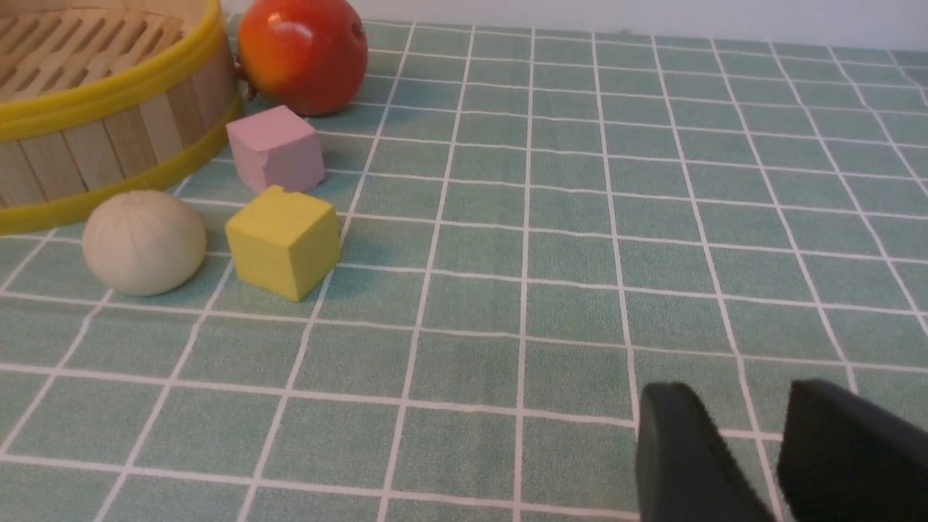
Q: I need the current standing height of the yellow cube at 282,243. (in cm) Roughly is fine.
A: As it sits, the yellow cube at 282,243 is 4 cm tall.
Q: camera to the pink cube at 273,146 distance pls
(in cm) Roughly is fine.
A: From where the picture was taken, the pink cube at 273,146 is about 34 cm away.
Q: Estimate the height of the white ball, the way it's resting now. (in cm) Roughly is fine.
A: In this pose, the height of the white ball is 4 cm.
